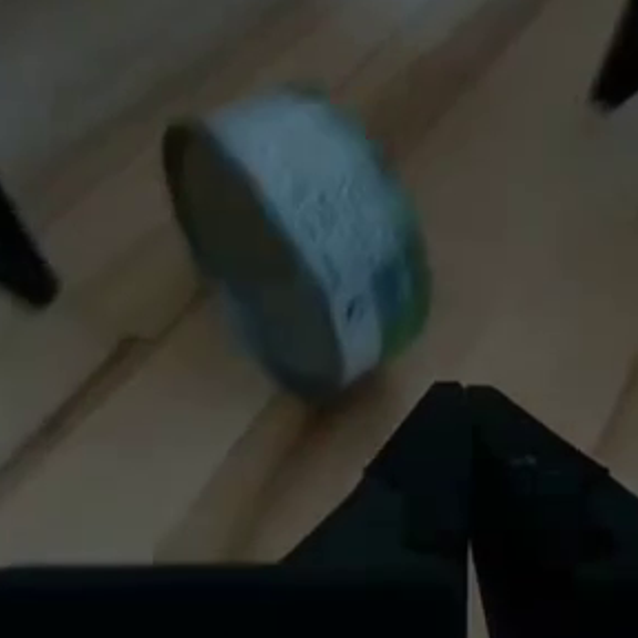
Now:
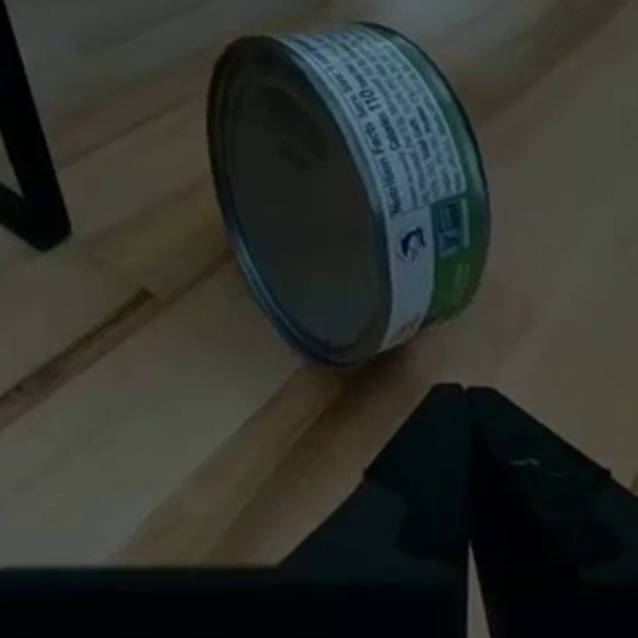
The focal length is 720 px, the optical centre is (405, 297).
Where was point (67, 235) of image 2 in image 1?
[57, 292]
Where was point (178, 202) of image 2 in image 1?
[156, 246]
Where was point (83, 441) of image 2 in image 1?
[92, 484]
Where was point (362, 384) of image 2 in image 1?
[332, 405]
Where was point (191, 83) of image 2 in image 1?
[159, 120]
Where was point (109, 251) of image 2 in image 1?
[98, 302]
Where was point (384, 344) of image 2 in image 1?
[340, 380]
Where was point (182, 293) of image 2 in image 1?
[167, 335]
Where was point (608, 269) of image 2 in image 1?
[558, 266]
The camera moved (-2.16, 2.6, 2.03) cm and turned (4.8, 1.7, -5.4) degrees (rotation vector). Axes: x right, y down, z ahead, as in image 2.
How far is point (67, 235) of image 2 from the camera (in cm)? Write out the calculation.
Same point in image 1: (57, 292)
Lens distortion: small
Corrected for the turn = (57, 292) rotated by (-4.8, -1.7, 5.4) degrees = (29, 318)
Parallax in y = 318 - 235 = 83 px
Pixels from centre = 318 - 297 = 21 px
Depth = (focal length × move down - pixels from centre × move ahead) / parallax = (720 × 2.6 - 21 × 2.03) / 83 = (1872 - 42.63) / 83 = 1829.37 / 83 = 22.0 cm
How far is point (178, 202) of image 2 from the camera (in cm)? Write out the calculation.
Same point in image 1: (156, 246)
Lens distortion: small
Corrected for the turn = (156, 246) rotated by (-4.8, -1.7, 5.4) degrees = (136, 282)
Parallax in y = 282 - 202 = 80 px
Pixels from centre = 282 - 297 = -15 px
Depth = (focal length × move down - pixels from centre × move ahead) / parallax = (720 × 2.6 - (-15) × 2.03) / 80 = (1872 - (-30.45)) / 80 = 1902.45 / 80 = 23.8 cm
